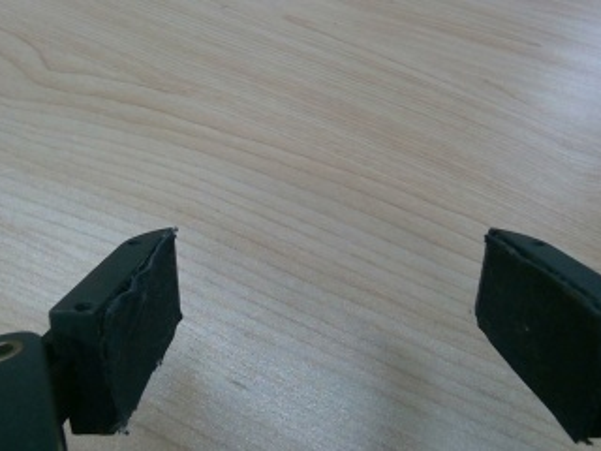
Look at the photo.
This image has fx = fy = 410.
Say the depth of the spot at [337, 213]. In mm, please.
roughly 152 millimeters
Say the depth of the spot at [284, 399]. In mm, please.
roughly 112 millimeters
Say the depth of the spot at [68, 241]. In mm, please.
roughly 134 millimeters
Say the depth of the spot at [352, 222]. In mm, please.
roughly 150 millimeters
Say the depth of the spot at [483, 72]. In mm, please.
roughly 220 millimeters
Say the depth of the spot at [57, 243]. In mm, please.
roughly 133 millimeters
